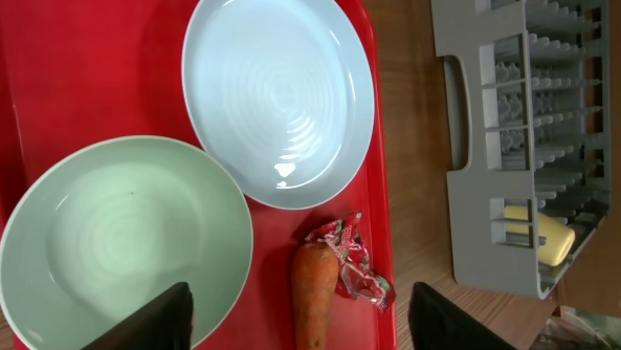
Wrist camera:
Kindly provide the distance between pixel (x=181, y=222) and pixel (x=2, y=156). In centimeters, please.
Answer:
9.7
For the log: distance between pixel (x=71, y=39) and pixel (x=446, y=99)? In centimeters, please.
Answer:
42.6
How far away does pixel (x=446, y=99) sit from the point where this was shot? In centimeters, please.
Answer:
46.7
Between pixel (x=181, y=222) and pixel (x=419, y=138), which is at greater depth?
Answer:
pixel (x=419, y=138)
